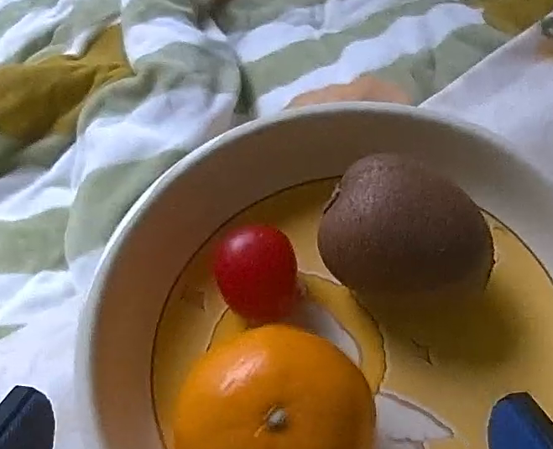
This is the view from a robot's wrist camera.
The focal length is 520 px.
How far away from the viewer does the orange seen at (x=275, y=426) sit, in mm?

121 millimeters

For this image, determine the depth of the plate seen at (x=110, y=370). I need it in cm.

15.8 centimeters

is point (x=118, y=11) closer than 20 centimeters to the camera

no

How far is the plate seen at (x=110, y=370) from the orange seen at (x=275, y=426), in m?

0.065 meters

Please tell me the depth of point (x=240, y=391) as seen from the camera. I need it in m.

0.126 meters

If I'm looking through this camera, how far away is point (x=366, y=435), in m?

0.129 meters

